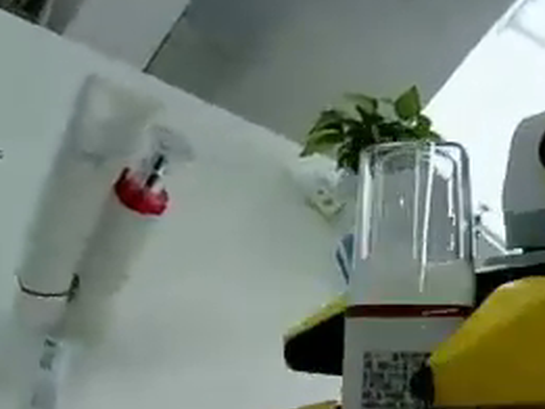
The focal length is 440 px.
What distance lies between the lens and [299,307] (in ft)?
1.885

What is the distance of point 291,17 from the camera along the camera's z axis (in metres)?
2.977

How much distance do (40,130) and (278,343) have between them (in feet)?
1.330

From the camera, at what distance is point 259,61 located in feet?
10.020

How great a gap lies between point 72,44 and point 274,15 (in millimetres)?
2409

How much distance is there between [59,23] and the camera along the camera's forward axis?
7.666ft

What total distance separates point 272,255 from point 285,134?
89.91 inches

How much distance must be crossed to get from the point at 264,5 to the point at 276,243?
9.323 ft

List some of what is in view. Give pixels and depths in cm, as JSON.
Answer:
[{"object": "white tube", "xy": [88, 186], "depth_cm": 26.0}, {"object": "red-collared bottle", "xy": [140, 197], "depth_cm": 28.7}, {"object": "green plant", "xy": [370, 124], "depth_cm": 105.9}]

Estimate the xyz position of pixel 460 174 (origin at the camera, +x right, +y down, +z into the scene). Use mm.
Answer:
(41, -7, 90)

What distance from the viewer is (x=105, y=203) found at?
0.917ft

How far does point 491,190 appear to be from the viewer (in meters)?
2.213

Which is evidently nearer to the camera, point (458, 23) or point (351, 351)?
point (351, 351)

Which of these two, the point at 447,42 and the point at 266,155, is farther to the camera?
the point at 447,42

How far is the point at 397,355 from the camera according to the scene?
84 millimetres

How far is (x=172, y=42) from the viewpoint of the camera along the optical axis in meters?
3.516

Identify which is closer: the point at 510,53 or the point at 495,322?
the point at 495,322

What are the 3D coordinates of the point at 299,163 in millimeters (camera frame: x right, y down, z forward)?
(85, -127, 1393)
